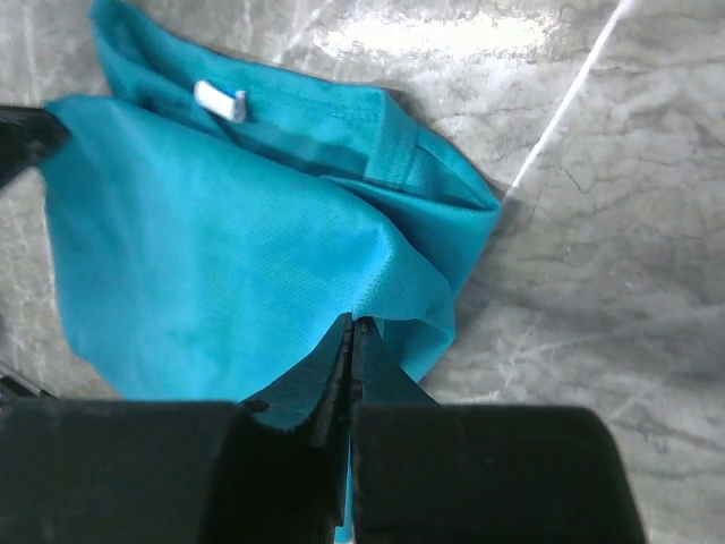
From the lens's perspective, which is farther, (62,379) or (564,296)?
(62,379)

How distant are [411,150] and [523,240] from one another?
0.164ft

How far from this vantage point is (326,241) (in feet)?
0.529

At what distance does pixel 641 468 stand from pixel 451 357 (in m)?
0.078

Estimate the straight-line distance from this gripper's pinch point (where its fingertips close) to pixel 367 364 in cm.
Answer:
5.1

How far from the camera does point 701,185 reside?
0.123m

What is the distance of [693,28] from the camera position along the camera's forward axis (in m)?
0.113

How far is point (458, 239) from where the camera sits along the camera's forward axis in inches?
6.15

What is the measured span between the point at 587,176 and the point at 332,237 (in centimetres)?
8.5

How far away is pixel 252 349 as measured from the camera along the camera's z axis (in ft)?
0.662

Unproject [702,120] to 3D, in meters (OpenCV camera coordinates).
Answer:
(0.089, -0.040, 0.118)

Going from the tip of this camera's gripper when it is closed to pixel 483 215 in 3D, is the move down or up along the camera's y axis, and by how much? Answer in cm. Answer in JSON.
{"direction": "up", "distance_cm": 3.6}

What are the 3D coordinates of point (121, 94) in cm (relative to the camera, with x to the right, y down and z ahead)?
(-12.0, -8.4, 21.2)

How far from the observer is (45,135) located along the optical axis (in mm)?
208

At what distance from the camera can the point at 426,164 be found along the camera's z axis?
15.6 cm

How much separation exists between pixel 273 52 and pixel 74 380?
380 mm

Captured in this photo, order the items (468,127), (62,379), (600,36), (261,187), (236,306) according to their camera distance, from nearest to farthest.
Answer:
(600,36) < (468,127) < (261,187) < (236,306) < (62,379)

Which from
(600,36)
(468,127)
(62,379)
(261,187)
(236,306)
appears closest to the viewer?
(600,36)

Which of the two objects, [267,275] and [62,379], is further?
[62,379]

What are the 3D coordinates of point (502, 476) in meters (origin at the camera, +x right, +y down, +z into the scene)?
(0.009, 0.014, 0.031)

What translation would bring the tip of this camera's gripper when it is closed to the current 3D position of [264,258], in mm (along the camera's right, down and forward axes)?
(-38, -23, 31)

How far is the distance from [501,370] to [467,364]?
14 millimetres

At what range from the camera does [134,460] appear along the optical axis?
3.1 cm

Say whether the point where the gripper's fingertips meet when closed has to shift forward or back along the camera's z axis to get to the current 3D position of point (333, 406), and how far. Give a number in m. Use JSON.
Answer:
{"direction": "back", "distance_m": 0.072}

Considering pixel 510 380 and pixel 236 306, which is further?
pixel 236 306

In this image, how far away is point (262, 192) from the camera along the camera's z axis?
0.560ft

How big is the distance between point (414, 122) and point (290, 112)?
0.056m
